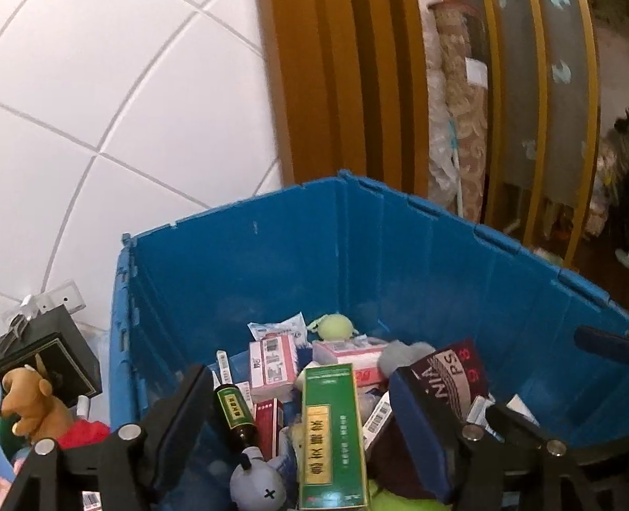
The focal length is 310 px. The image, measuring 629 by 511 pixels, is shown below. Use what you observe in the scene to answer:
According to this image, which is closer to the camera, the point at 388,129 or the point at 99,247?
the point at 99,247

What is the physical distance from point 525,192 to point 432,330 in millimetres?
1103

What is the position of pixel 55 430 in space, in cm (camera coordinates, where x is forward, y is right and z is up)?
(32.6, -43.5, -28.0)

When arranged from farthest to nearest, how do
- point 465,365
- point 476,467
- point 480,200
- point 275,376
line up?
point 480,200 → point 275,376 → point 465,365 → point 476,467

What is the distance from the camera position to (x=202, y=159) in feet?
2.33

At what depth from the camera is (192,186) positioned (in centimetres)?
71.9

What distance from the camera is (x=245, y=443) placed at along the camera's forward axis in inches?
14.24

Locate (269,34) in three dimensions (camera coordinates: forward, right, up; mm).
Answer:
(605, -98, 530)

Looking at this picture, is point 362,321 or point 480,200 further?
point 480,200

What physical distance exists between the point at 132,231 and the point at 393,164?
0.72 m

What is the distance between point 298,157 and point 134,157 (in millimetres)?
389

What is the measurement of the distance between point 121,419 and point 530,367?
401 mm

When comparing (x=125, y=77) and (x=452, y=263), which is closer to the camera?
(x=452, y=263)

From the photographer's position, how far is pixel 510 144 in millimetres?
1079

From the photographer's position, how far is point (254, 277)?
559 millimetres

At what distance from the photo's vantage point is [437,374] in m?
0.33

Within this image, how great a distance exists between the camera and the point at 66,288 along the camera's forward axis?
594 mm

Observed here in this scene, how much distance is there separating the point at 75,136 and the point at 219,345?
0.57 m

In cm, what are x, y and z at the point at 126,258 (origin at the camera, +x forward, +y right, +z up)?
(35.2, -24.1, 0.1)

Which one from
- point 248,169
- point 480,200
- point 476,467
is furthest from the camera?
point 480,200

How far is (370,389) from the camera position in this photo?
1.381ft

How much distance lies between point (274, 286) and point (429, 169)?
679 mm

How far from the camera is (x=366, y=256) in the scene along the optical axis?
1.794 feet
